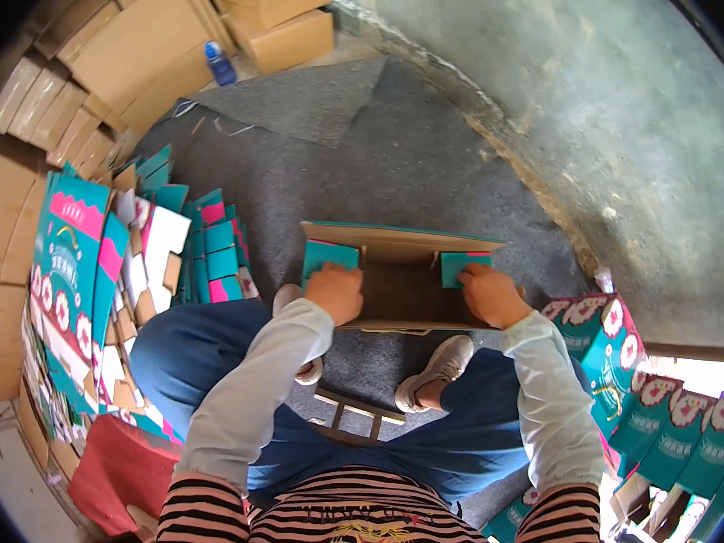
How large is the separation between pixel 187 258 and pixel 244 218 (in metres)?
0.232

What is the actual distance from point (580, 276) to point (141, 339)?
1.115 m

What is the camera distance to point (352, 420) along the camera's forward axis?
65.7cm

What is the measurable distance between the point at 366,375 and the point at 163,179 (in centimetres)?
68.4

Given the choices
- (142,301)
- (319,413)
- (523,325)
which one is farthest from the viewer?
(319,413)

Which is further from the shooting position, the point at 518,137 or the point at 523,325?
the point at 518,137

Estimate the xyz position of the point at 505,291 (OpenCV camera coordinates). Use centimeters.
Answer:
(19.5, 2.6, 34.3)

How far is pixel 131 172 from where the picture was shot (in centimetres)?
38.0

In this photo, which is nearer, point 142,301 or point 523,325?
point 523,325

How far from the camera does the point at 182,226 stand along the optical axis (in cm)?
38.2

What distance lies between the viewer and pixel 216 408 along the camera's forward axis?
0.236 meters

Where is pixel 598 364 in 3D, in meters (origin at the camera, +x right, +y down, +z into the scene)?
(0.524, 0.199, 0.422)

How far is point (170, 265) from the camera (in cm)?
39.1

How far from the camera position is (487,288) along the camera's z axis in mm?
366

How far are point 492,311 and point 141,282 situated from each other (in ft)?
1.908

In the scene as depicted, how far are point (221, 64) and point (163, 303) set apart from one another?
0.789m

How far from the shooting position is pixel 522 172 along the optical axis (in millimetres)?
744

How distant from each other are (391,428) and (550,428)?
0.501 metres

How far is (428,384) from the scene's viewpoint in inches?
24.01

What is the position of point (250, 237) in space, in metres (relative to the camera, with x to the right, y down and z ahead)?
(-0.304, -0.096, 0.717)

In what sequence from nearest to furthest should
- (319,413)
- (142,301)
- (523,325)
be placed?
(523,325)
(142,301)
(319,413)

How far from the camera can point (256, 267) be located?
692 millimetres

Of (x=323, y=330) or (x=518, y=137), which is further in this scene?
(x=518, y=137)
